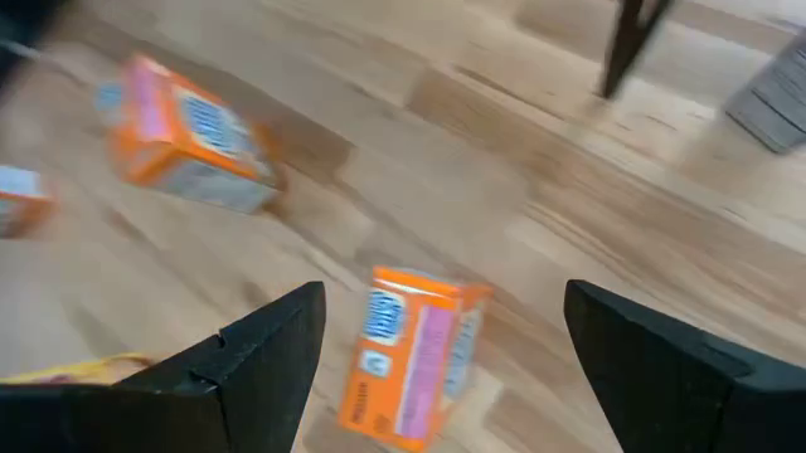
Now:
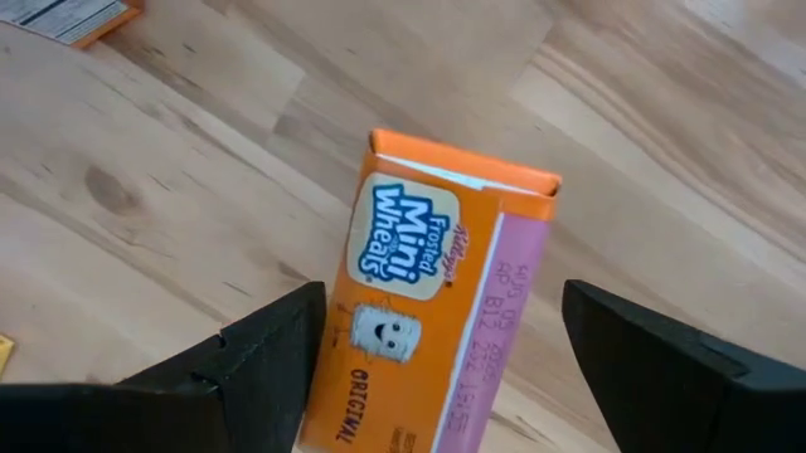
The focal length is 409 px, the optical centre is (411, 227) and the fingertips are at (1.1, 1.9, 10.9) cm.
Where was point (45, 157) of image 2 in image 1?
[223, 277]
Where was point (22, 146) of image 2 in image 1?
[212, 270]
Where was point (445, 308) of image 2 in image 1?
[401, 351]
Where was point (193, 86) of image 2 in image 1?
[310, 233]
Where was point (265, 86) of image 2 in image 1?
[350, 232]
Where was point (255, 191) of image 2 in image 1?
[337, 298]
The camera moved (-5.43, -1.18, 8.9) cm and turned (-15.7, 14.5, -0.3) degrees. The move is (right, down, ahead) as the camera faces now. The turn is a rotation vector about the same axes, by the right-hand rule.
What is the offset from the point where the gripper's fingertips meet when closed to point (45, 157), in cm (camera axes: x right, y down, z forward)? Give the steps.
In image 1: (223, 277)
Lens distortion: small, but the shift is too small to rely on once the turn is undone
Depth by eye ≈ 21.3 cm
Right of the camera ≈ -19.3 cm
Down from the camera ≈ -3.7 cm
From the fingertips = (right, down, depth) − fingertips = (-19.3, -3.7, 21.3) − (1.1, 1.9, 10.9) = (-20.4, -5.6, 10.4) cm
If I closed now, would that point be between the fingertips? no
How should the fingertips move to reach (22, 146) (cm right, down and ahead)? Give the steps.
In image 1: (212, 270)
Lens distortion: small, but the shift is too small to rely on once the turn is undone
Depth by eye ≈ 21.3 cm
Right of the camera ≈ -20.6 cm
Down from the camera ≈ -4.3 cm
From the fingertips = (right, down, depth) − fingertips = (-20.6, -4.3, 21.3) − (1.1, 1.9, 10.9) = (-21.7, -6.2, 10.4) cm
If I closed now, would that point be between the fingertips? no
